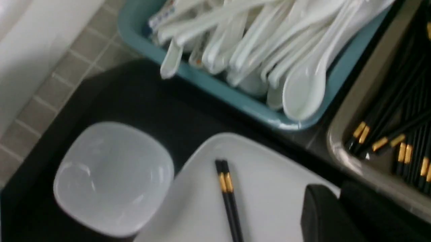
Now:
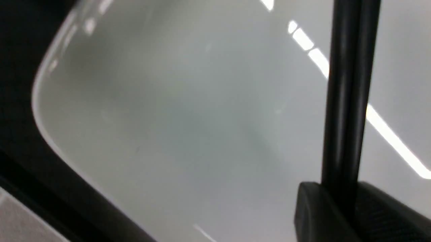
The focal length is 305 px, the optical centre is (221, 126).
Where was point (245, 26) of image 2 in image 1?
[207, 232]
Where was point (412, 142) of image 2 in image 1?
out of view
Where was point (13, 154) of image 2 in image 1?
out of view
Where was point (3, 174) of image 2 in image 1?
out of view
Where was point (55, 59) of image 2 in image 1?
out of view
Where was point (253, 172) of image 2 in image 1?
out of view
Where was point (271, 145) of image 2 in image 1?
out of view
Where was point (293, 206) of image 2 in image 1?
out of view
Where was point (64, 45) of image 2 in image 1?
out of view
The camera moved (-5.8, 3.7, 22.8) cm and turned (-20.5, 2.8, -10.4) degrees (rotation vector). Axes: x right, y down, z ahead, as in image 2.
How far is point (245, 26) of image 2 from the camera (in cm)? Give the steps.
Same point in image 1: (207, 232)
Lens distortion: small
With the camera's turn undone = (207, 232) rotated by (20.5, -2.8, 10.4) degrees = (185, 114)
Parallax in y = 114 − 26 = 88 px
Pixels from centre = 114 − 126 = -12 px
Depth = (focal length × move down − pixels from centre × move ahead) ÷ parallax = (305 × 3.7 − (-12) × 22.8) ÷ 88 = (1128.5 − (-273.6)) ÷ 88 = 1402.1 ÷ 88 = 15.9 cm
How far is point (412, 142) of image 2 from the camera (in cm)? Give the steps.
Same point in image 1: out of view, so can't triangulate
Depth ≈ 18.0 cm
